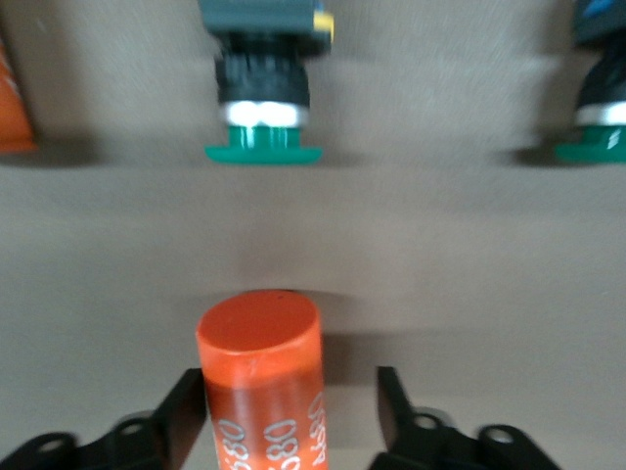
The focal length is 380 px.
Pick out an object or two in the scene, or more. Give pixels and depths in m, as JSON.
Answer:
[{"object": "orange numbered cylinder", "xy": [262, 376], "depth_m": 0.127}]

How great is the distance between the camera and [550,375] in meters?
0.172

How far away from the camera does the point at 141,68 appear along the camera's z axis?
0.135 m

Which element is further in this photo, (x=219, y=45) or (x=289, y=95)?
(x=219, y=45)

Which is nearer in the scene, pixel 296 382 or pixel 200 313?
pixel 296 382

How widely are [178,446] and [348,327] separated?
79mm

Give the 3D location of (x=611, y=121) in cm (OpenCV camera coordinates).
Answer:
(9.1, -3.6, 11.5)

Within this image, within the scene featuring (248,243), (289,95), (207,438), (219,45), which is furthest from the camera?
(207,438)

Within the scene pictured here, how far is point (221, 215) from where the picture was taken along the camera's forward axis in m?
0.152

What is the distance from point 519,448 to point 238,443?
0.091 m

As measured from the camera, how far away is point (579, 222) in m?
0.149

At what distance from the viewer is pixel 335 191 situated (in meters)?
0.148

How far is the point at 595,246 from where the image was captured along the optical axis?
0.152 meters

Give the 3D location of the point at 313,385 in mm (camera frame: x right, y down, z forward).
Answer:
(-1, 53, 138)

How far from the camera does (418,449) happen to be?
96 mm

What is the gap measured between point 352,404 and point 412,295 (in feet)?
0.206

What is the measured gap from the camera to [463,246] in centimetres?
15.3

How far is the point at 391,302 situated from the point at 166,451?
3.89 inches
